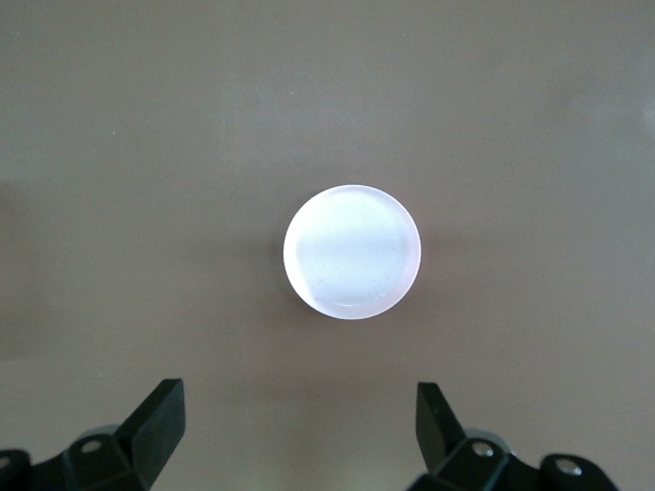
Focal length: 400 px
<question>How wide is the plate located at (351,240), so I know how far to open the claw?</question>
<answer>~18.4 centimetres</answer>
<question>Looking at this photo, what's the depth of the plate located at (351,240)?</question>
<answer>~54.5 centimetres</answer>
